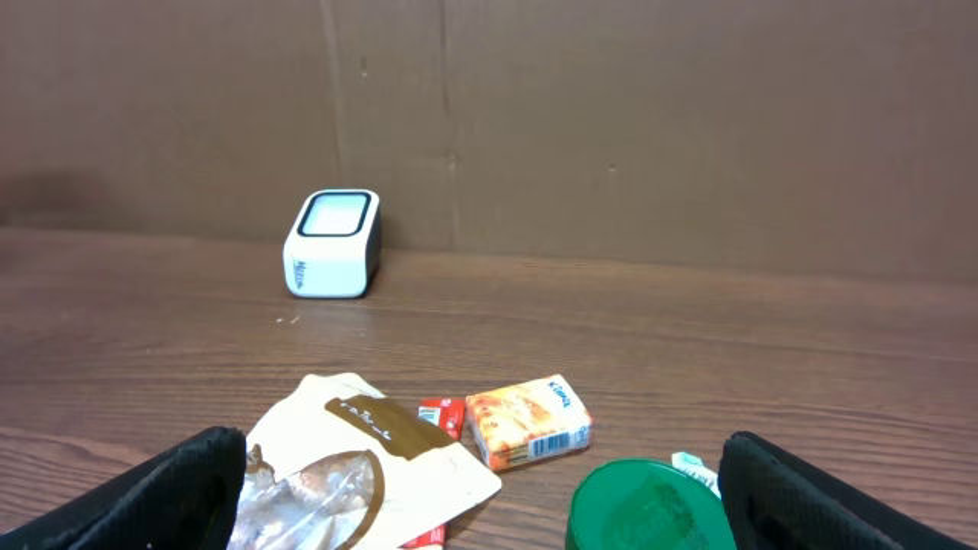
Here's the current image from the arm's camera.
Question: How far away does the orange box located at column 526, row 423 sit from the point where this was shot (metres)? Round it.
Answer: Somewhere near 0.32m.

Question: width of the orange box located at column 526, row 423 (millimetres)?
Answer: 77mm or so.

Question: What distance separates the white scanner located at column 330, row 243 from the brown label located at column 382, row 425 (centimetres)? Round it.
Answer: Around 26cm.

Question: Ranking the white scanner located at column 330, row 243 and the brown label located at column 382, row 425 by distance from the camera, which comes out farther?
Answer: I'd go with the white scanner.

